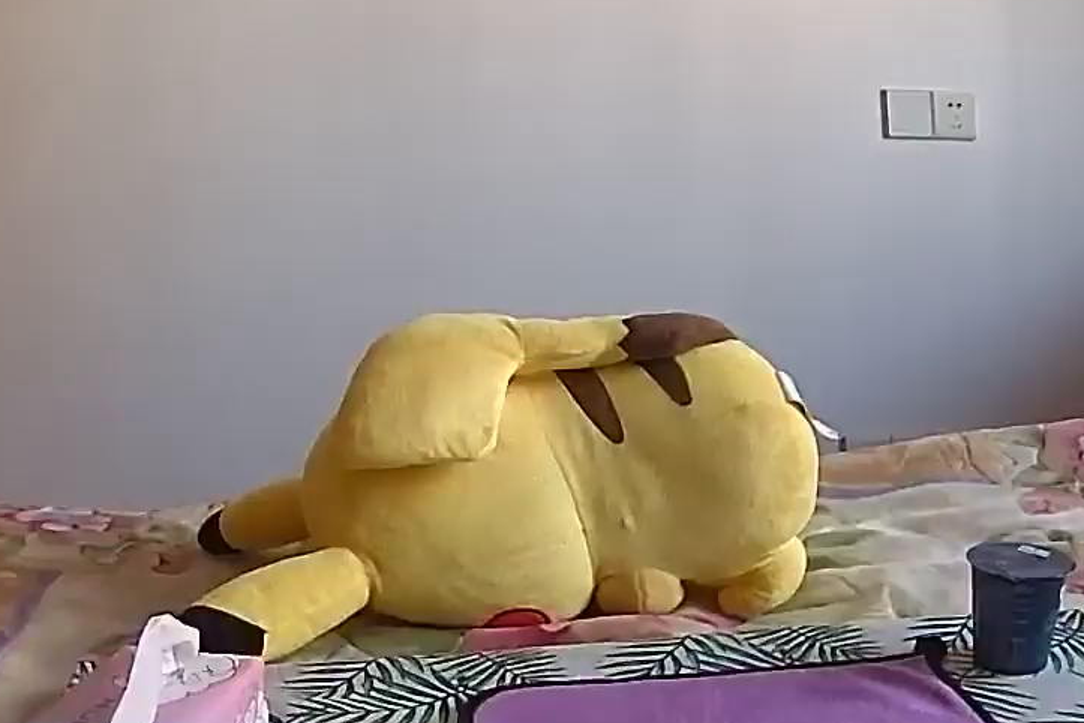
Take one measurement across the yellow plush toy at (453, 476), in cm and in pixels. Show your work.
Physical size ≈ 45.4 cm
Opposite edges: (251, 494), (816, 446)
Apparent size = √((816 − 251)² + (494 − 446)²) = 567 px
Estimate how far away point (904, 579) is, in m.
0.82
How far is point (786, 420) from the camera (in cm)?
78.8
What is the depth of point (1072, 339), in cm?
178.6
